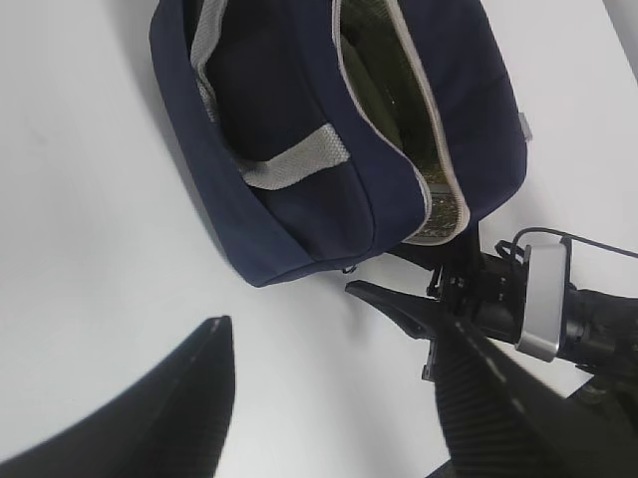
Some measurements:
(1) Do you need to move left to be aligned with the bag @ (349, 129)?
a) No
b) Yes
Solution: a)
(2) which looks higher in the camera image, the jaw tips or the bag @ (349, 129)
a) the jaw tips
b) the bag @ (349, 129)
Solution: b)
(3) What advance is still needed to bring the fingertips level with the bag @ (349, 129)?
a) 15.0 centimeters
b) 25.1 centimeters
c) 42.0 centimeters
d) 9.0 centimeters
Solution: a)
